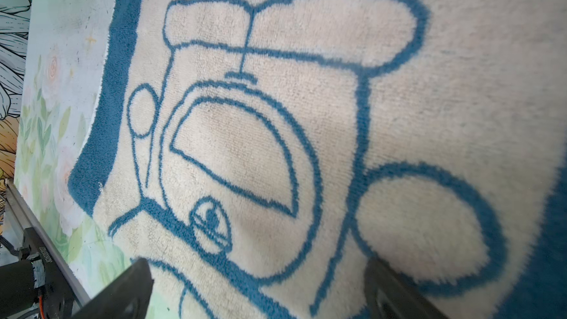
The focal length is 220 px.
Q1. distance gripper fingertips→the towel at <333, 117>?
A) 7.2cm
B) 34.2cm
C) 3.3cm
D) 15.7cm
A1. A) 7.2cm

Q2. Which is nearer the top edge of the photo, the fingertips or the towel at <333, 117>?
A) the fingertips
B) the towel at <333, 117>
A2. B) the towel at <333, 117>

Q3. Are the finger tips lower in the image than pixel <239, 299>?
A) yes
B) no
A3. B) no

